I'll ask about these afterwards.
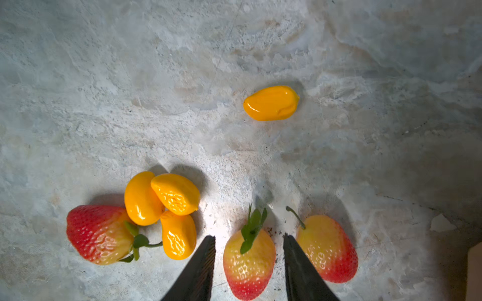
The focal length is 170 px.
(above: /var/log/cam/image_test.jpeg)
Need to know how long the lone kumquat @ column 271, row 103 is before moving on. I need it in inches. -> The object referred to as the lone kumquat @ column 271, row 103 is roughly 1.5 in long.
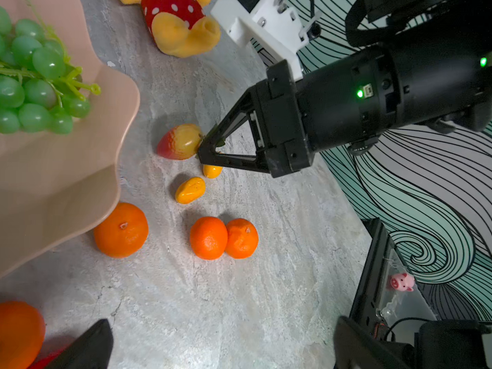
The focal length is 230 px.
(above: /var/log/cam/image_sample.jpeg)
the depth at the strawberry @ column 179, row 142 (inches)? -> The depth of the strawberry @ column 179, row 142 is 8.9 in.
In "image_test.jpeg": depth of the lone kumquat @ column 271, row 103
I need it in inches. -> The depth at the lone kumquat @ column 271, row 103 is 4.6 in.
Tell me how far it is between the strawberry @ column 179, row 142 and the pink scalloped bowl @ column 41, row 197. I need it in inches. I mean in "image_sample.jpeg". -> The straight-line distance between the strawberry @ column 179, row 142 and the pink scalloped bowl @ column 41, row 197 is 4.6 in.
